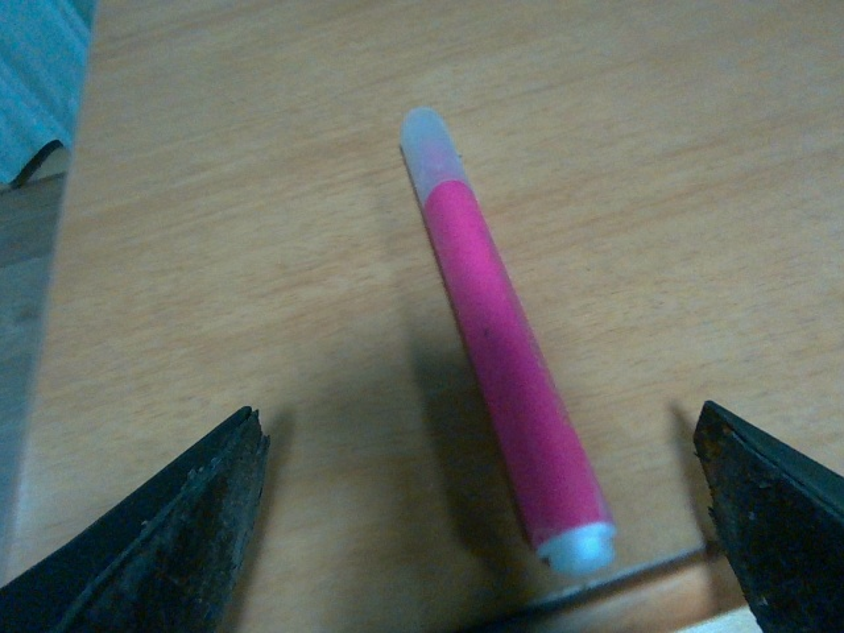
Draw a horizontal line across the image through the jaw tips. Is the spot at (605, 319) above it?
Yes.

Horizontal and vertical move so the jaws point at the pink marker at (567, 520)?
Right by 0.7in / down by 0.3in.

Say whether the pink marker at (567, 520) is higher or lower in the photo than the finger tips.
Lower.

